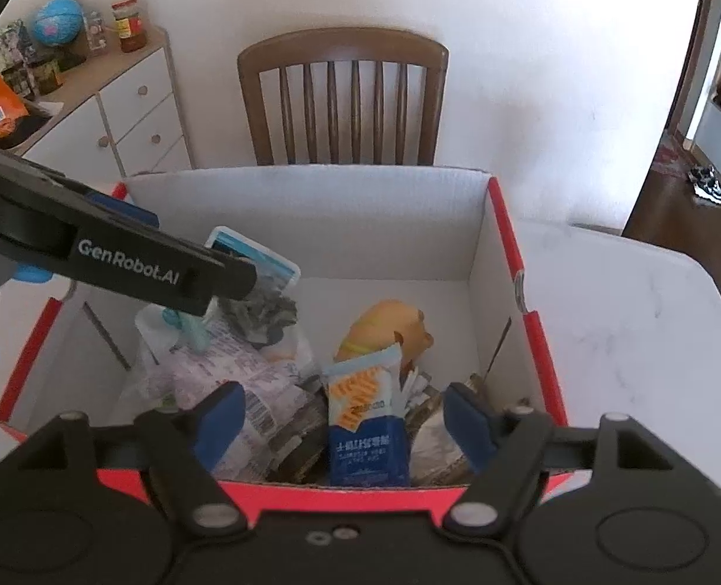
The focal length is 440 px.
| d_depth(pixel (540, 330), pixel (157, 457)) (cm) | 13.6 |
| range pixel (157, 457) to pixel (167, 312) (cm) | 22.8 |
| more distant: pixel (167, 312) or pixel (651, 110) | pixel (651, 110) |
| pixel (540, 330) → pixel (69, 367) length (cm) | 27.5 |
